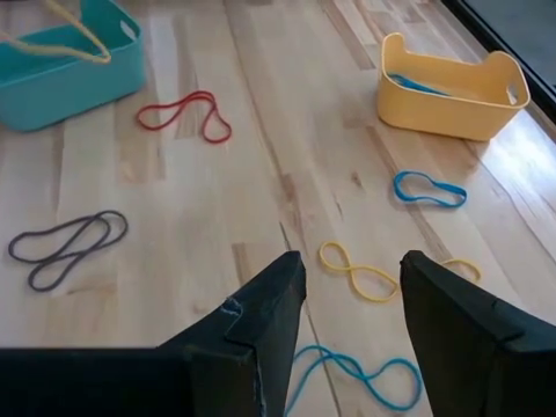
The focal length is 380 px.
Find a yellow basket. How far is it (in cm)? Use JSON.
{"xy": [484, 87], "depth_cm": 44.8}
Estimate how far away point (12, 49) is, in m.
0.374
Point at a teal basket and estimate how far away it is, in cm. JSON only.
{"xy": [31, 88], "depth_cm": 31.9}
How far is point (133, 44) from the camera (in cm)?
35.7
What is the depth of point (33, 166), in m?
0.330
